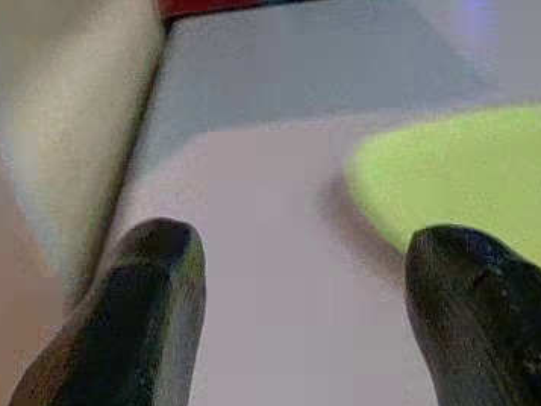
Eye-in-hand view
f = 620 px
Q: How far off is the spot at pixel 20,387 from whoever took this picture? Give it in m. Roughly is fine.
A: Seen from the camera, the spot at pixel 20,387 lies at a depth of 0.06 metres.
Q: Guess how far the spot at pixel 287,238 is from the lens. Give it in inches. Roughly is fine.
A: The depth of the spot at pixel 287,238 is 14 inches.
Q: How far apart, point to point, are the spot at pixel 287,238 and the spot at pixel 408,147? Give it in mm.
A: The actual distance between the spot at pixel 287,238 and the spot at pixel 408,147 is close to 110 millimetres.
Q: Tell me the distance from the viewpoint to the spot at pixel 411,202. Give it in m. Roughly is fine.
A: Measured from the camera, the spot at pixel 411,202 is 0.35 metres away.
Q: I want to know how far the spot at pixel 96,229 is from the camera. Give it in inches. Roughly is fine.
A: The z-distance from the camera to the spot at pixel 96,229 is 18 inches.
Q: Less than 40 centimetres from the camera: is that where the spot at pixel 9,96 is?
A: Yes.
